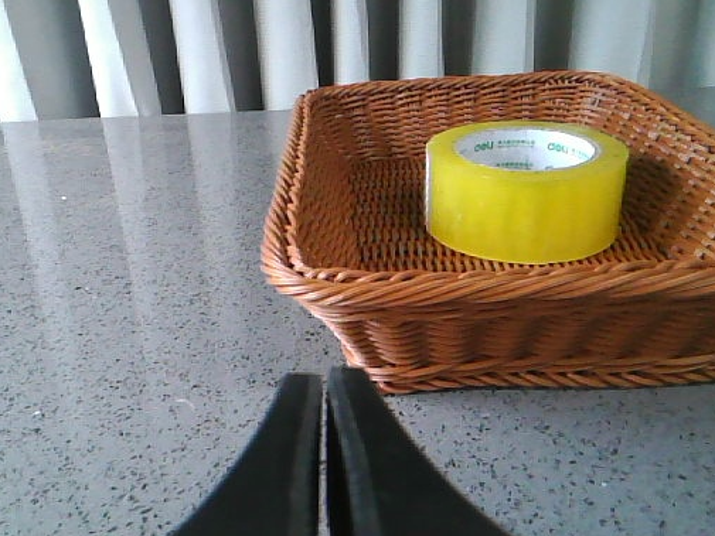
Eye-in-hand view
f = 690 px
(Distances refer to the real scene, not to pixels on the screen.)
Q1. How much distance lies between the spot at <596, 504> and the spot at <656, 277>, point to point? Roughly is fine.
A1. 82 mm

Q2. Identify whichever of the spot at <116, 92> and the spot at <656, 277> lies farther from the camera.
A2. the spot at <116, 92>

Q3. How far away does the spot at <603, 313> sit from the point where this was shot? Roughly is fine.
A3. 267 mm

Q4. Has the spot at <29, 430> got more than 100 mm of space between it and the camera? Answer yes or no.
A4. yes

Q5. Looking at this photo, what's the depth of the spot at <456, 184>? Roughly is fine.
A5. 380 mm

